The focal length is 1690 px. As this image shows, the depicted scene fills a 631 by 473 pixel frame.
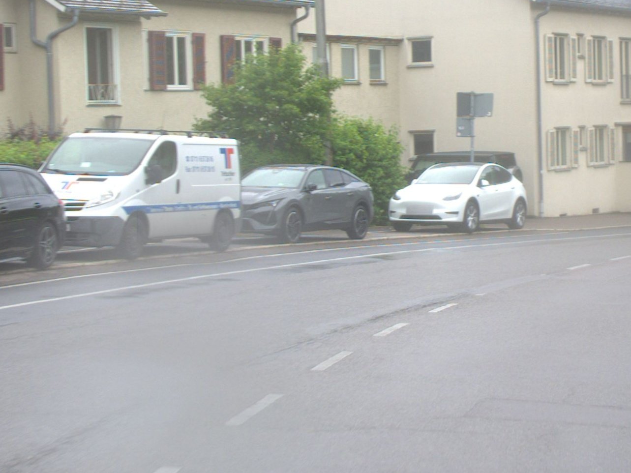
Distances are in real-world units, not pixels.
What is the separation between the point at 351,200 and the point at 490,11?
19168mm

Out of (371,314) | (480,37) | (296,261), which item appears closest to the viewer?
(371,314)

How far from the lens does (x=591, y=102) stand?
5251 centimetres

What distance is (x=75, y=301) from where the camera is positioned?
19.5 m

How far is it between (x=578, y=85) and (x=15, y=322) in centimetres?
3709

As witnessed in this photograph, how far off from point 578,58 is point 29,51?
20.3 m

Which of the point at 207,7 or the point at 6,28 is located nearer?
the point at 6,28

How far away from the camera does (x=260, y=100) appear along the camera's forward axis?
3651 centimetres

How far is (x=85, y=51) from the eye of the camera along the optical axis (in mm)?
37398

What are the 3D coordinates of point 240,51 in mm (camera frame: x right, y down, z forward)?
(-1966, -4822, 44242)

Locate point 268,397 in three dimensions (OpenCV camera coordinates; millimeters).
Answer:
(-327, 1110, 11733)

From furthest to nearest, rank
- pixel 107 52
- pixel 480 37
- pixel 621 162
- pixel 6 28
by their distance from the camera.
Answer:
pixel 621 162 > pixel 480 37 > pixel 107 52 > pixel 6 28

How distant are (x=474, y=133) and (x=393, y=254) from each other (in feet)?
45.3

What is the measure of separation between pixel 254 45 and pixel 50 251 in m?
22.8

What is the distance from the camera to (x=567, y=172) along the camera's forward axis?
168ft

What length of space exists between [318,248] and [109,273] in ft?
25.8

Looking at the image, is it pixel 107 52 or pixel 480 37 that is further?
pixel 480 37

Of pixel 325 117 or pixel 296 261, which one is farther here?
pixel 325 117

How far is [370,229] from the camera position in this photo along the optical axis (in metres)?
33.9

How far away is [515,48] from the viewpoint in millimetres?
50238

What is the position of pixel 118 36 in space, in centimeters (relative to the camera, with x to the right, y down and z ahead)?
(-465, -469, 3969)

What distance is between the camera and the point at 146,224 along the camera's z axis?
25.7m

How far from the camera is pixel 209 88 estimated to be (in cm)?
4327
